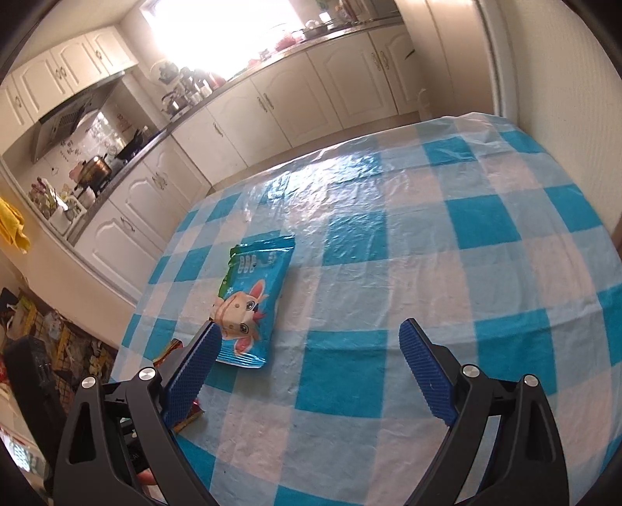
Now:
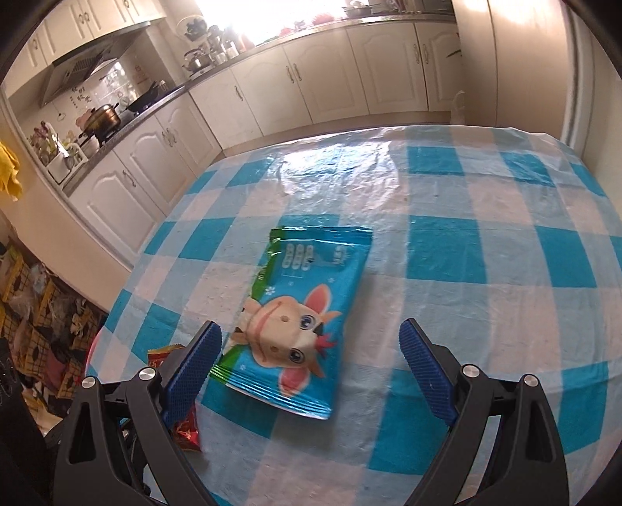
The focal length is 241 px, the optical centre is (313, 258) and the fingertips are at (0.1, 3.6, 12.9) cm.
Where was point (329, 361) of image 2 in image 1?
[262, 328]
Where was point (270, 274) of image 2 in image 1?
[230, 279]
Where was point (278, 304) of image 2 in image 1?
[234, 297]
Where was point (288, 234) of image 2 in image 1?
[240, 249]
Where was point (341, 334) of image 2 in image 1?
[271, 310]
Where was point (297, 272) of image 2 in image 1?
[246, 274]
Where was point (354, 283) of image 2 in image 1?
[280, 275]
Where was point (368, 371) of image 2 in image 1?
[291, 334]
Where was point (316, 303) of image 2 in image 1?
[256, 292]
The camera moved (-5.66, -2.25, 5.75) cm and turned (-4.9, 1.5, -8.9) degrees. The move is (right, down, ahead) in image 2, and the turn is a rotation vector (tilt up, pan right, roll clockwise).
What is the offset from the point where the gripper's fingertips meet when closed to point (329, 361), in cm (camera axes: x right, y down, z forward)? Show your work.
Match in image 1: (262, 328)
Lens distortion: small
Corrected for the turn = (262, 328) rotated by (4.9, -1.5, 8.9) degrees = (248, 298)
Disparity in x = 248 − 329 = -81 px
Pixels from centre = 248 − 313 = -65 px
Depth = (focal length × move right − pixels from centre × move ahead) ÷ disparity = (241 × (-5.66) − (-65) × 5.75) ÷ (-81) = (-1364.06 − (-373.75)) ÷ (-81) = -990.31 ÷ (-81) = 12.2 cm
Right of the camera ≈ 0.9 cm
Down from the camera ≈ 5.6 cm
From the fingertips = (right, down, depth) − fingertips = (0.9, 5.6, 12.2) − (0.1, 3.6, 12.9) = (0.8, 2.0, -0.7) cm
Between the fingers? maybe
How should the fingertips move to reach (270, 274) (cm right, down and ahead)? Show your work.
Match in image 1: (230, 279)
Lens distortion: too large to triangulate
Depth ≈ 15.9 cm
Right of the camera = (x − centre x) × depth ÷ focal length = (270 − 313) × 15.9 ÷ 241 = -2.8 cm
Down from the camera = (y − centre y) × depth ÷ focal length = (274 − 258) × 15.9 ÷ 241 = 1.1 cm
From the fingertips = (right, down, depth) − fingertips = (-2.8, 1.1, 15.9) − (0.1, 3.6, 12.9) = (-2.9, -2.5, 3.0) cm
Between the fingers? no
